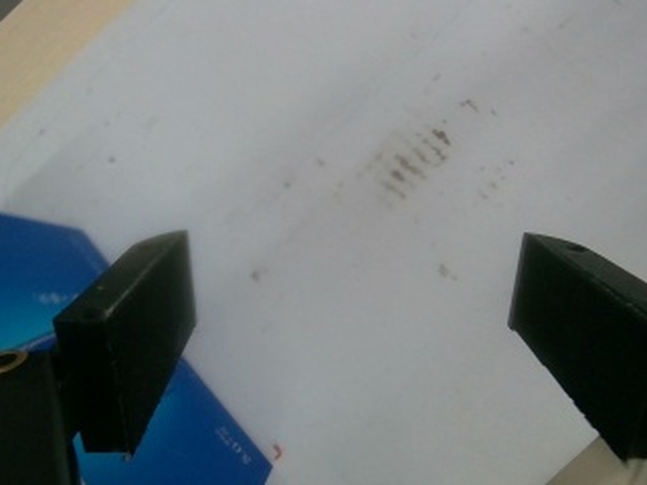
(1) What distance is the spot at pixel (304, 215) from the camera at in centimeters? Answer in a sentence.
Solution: The depth at the spot at pixel (304, 215) is 34.4 cm.
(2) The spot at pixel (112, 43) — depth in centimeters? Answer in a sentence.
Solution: The image puts the spot at pixel (112, 43) at a depth of 36.5 cm.
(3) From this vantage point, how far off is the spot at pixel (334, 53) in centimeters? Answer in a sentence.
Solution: Along the camera's viewing axis, the spot at pixel (334, 53) is 35.2 cm out.
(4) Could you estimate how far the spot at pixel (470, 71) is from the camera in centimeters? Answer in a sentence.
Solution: Measured from the camera, the spot at pixel (470, 71) is 34.3 cm away.
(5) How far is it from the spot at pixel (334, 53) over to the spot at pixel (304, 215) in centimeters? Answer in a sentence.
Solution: The vector from the spot at pixel (334, 53) to the spot at pixel (304, 215) has a length of 13.3 cm.
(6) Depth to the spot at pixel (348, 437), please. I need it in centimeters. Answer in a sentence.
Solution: Relative to the camera, the spot at pixel (348, 437) sits at a depth of 33.1 cm.
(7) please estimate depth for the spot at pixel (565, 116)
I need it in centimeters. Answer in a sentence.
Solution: From the lens, the spot at pixel (565, 116) is about 33.6 cm away.
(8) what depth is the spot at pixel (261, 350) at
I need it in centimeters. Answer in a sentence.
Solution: The spot at pixel (261, 350) is at a depth of 33.9 cm.
